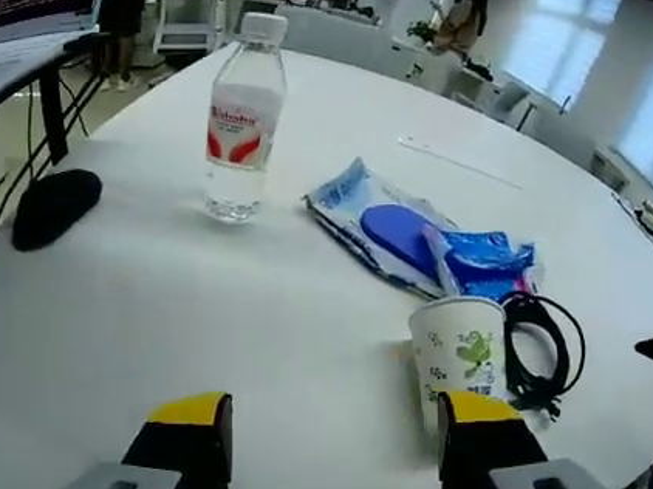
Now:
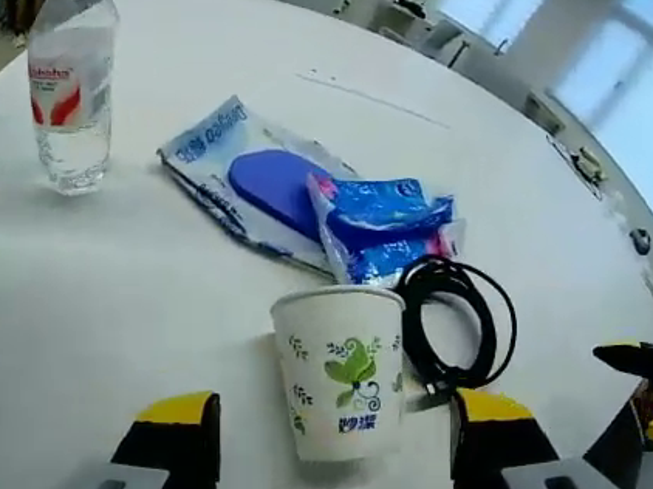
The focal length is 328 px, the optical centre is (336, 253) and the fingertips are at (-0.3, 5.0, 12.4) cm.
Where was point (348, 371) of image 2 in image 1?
[473, 354]
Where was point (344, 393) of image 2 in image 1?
[470, 369]
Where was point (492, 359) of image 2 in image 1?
[567, 373]
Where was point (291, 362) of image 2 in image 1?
[428, 352]
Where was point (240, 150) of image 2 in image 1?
[367, 203]
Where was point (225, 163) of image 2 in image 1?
[357, 212]
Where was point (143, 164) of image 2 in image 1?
[289, 207]
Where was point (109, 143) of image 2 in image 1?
[262, 185]
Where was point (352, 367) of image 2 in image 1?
[475, 351]
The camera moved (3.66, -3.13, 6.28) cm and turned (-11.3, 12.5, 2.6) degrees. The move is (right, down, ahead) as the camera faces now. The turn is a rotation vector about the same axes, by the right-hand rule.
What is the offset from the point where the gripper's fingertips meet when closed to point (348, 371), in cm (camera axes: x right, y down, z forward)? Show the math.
Same point in image 1: (473, 354)
Lens distortion: large, but it mostly cancels out here
With the camera's turn undone = (473, 354) rotated by (11.3, -12.5, -2.6) degrees = (394, 278)
Disparity in y = 278 - 371 = -93 px
Pixels from centre = 278 - 253 = 25 px
Depth = (focal length * move down - pixels from centre * move ahead) / disparity = (328 * (-3.13) - 25 * 6.28) / (-93) = (-1026.64 - 157) / (-93) = -1183.64 / (-93) = 12.7 cm
Right of the camera: about 0.5 cm
Down from the camera: about 4.8 cm
From the fingertips = (right, down, depth) - fingertips = (0.5, 4.8, 12.7) - (-0.3, 5.0, 12.4) = (0.8, -0.2, 0.3) cm
Between the fingers? yes
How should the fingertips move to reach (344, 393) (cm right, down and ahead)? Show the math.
Same point in image 1: (470, 369)
Lens distortion: large, but it mostly cancels out here
With the camera's turn undone = (470, 369) rotated by (11.3, -12.5, -2.6) degrees = (391, 291)
Disparity in y = 291 - 393 = -102 px
Pixels from centre = 291 - 253 = 38 px
Depth = (focal length * move down - pixels from centre * move ahead) / disparity = (328 * (-3.13) - 38 * 6.28) / (-102) = (-1026.64 - 238.64) / (-102) = -1265.28 / (-102) = 12.4 cm
Right of the camera: about 0.3 cm
Down from the camera: about 5.7 cm
From the fingertips = (right, down, depth) - fingertips = (0.3, 5.7, 12.4) - (-0.3, 5.0, 12.4) = (0.6, 0.7, 0.0) cm
Between the fingers? yes
